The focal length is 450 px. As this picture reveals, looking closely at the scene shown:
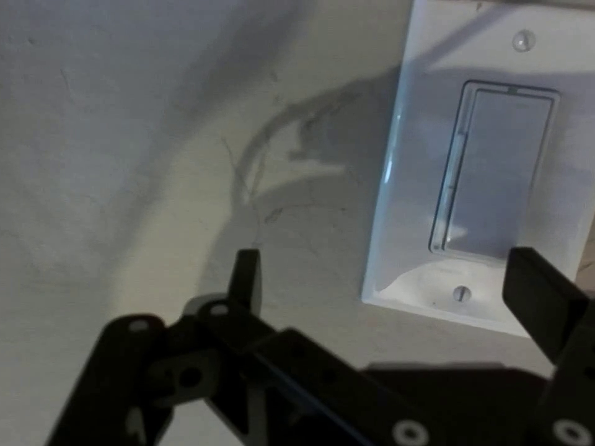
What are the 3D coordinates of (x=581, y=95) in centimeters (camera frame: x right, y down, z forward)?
(9.9, -4.5, 15.9)

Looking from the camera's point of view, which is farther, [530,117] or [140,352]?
[530,117]

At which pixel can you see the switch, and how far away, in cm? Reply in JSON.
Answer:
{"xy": [493, 173], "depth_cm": 17.0}

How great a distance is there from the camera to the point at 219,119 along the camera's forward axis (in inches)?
7.60

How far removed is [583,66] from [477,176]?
0.165 ft

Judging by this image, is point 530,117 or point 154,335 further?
point 530,117

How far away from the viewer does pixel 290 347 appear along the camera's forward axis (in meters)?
0.093

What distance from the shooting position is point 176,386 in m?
0.113

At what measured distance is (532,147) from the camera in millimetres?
165

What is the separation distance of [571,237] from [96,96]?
0.203m

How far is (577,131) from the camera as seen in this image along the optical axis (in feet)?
0.528

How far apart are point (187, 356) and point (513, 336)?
0.461ft

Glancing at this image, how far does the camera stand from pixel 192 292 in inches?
8.46

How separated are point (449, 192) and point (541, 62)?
0.055 metres

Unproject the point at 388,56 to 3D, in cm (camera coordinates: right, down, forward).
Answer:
(3.5, -6.4, 17.4)

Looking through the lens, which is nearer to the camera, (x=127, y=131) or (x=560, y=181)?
(x=560, y=181)

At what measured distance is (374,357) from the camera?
0.203 m

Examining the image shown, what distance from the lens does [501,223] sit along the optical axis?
173 millimetres
